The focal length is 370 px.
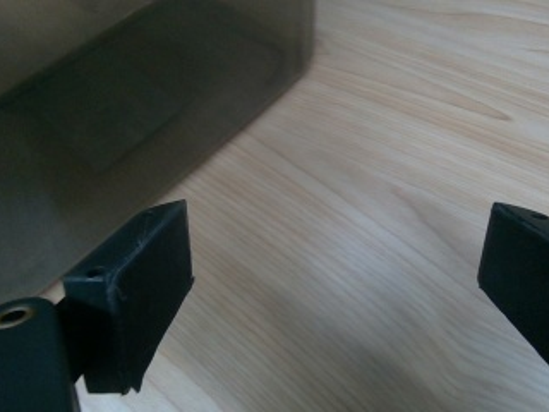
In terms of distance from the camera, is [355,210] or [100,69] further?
[100,69]

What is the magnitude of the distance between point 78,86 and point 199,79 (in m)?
0.068

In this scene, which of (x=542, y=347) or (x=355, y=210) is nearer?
(x=542, y=347)

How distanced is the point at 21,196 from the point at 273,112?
12.0cm

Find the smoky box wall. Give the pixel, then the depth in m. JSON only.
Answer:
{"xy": [90, 110], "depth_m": 0.196}

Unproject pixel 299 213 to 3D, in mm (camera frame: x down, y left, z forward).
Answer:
(3, -10, 147)

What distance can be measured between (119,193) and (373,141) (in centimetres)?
11.2

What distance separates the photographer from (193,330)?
0.432ft

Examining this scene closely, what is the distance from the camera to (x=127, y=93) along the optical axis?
19.8 centimetres

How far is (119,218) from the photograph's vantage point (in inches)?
6.27

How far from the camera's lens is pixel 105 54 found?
0.217 meters

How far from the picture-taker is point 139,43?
0.714 feet

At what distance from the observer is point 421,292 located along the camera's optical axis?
12.5cm

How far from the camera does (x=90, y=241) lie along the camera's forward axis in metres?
0.155

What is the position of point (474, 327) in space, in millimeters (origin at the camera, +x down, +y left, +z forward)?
(39, -65, 117)

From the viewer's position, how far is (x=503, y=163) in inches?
5.66

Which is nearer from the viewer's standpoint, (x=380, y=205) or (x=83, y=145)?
(x=380, y=205)

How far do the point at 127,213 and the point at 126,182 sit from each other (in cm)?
1.7
